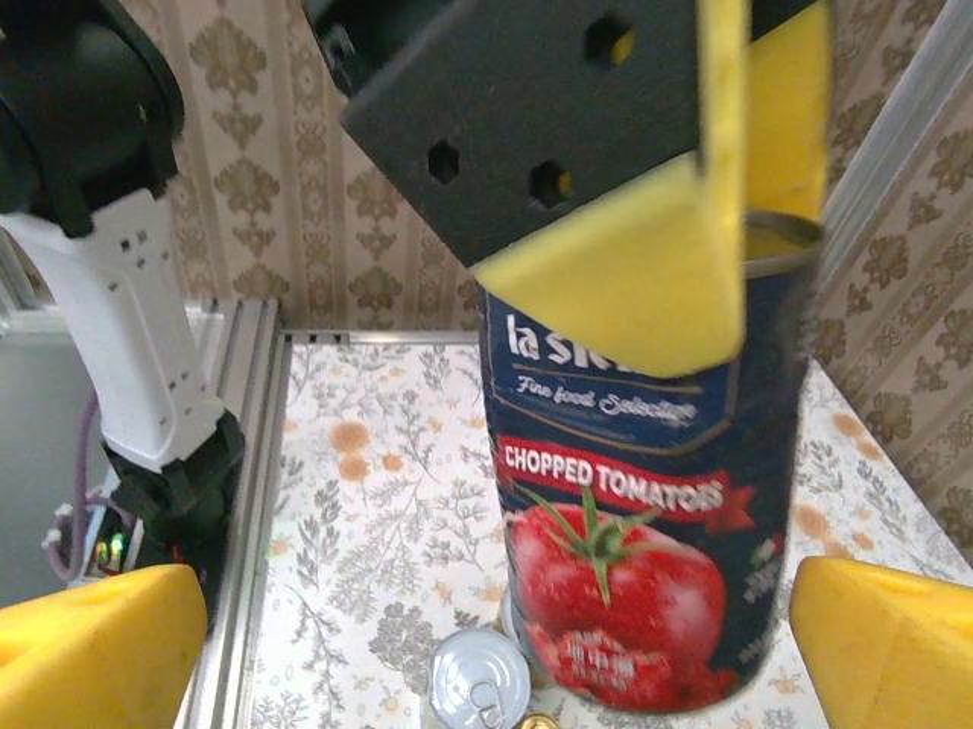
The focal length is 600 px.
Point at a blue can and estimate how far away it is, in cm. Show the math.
Pixel: (643, 486)
Endpoints: (491, 440), (791, 471)
Apparent size = √((791 − 491)² + (471 − 440)²) = 302 px
Physical size ≈ 6.2 cm
Depth = focal length × physical size / apparent size = 600 × 6.2 / 302 = 12.3 cm
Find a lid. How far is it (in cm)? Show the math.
Pixel: (478, 669)
Endpoints: (431, 678), (529, 678)
Apparent size = 529 − 431 = 98 px
Physical size ≈ 7.0 cm
Depth = focal length × physical size / apparent size = 600 × 7.0 / 98 = 42.9 cm
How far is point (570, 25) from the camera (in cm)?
6.7
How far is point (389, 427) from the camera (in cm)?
64.1
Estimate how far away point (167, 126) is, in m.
0.293
